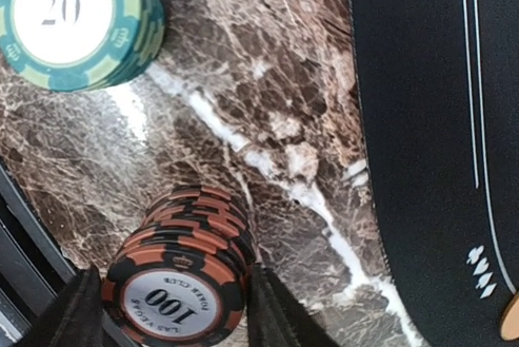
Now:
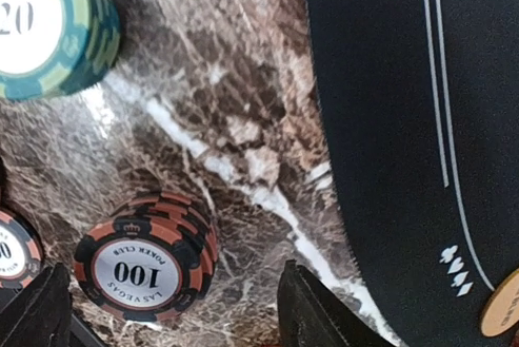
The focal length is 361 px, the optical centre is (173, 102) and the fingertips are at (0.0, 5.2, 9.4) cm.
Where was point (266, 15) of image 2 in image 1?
[310, 11]
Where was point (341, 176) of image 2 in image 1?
[376, 175]
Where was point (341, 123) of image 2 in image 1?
[379, 123]
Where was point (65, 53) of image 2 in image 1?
[114, 44]
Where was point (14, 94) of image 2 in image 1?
[58, 85]
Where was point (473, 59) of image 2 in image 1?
[506, 60]
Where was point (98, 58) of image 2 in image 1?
[144, 50]
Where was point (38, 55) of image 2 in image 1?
[84, 45]
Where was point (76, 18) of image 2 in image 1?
[126, 9]
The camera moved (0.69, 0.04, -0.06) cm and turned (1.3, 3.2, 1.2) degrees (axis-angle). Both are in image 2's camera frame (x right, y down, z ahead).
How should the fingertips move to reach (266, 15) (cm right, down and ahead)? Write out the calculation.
Match in image 1: (310, 11)
Lens distortion: too large to triangulate
Depth by eye ≈ 10.6 cm
Right of the camera ≈ 2.9 cm
Down from the camera ≈ -2.7 cm
From the fingertips = (right, down, depth) - fingertips = (2.9, -2.7, 10.6) - (0.0, 5.2, 9.4) = (2.9, -7.9, 1.2) cm
Would closing now pinch that exact spot? no
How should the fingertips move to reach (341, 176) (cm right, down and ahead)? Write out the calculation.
Match in image 1: (376, 175)
Lens distortion: too large to triangulate
Depth by eye ≈ 11.2 cm
Right of the camera ≈ 5.7 cm
Down from the camera ≈ 2.5 cm
From the fingertips = (right, down, depth) - fingertips = (5.7, 2.5, 11.2) - (0.0, 5.2, 9.4) = (5.7, -2.7, 1.8) cm
Would closing now pinch that exact spot? no
